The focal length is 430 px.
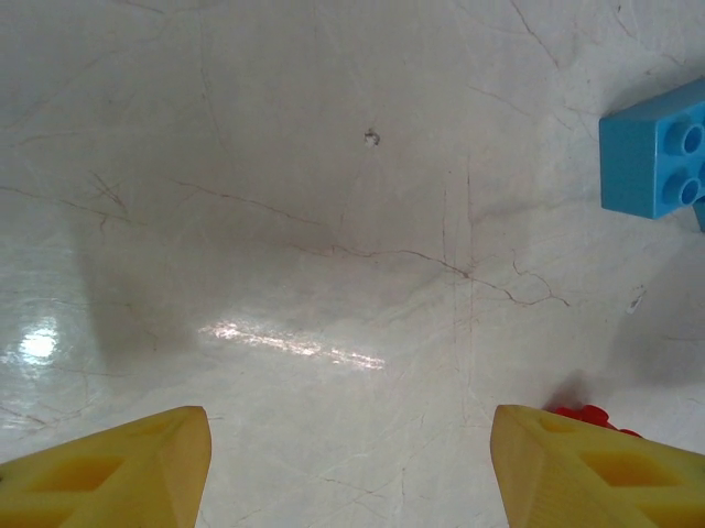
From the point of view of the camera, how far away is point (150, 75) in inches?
3.58

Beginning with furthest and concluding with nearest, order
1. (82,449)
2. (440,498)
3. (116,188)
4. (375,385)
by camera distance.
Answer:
(440,498) → (375,385) → (116,188) → (82,449)

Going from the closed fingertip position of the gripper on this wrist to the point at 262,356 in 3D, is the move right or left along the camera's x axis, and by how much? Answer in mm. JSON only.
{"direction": "left", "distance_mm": 24}

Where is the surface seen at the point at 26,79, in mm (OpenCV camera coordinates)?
(-62, -36, 84)

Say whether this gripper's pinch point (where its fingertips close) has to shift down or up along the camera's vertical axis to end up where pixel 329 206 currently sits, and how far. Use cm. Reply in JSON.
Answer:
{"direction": "up", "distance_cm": 5.1}

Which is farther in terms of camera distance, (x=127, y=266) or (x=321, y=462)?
(x=321, y=462)

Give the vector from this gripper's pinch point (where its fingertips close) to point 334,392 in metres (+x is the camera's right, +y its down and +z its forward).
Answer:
(-0.004, 0.004, 0.042)

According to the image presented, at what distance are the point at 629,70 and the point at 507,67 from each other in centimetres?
4.8

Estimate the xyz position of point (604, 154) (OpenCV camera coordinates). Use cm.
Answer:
(8.5, -3.7, 14.1)

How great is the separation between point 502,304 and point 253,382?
0.087 metres

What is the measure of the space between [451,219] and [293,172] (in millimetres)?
51

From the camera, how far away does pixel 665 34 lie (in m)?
0.137

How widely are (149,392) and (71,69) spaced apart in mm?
78

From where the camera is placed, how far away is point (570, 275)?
6.16 inches

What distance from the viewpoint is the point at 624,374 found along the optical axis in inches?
7.44

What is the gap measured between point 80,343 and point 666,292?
0.703 ft

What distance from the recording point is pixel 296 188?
0.110 m

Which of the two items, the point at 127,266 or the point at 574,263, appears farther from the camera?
the point at 574,263

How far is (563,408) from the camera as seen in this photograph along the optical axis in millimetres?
180

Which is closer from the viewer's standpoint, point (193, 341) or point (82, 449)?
point (82, 449)

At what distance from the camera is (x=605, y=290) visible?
0.545ft

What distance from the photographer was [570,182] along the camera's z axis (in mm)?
142

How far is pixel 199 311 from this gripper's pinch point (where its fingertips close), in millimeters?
49

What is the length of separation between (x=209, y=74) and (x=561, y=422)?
101 mm

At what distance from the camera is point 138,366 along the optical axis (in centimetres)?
11.0

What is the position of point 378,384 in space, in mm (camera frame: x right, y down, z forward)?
(10, 39, 140)

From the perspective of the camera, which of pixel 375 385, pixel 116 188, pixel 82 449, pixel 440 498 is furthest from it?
pixel 440 498
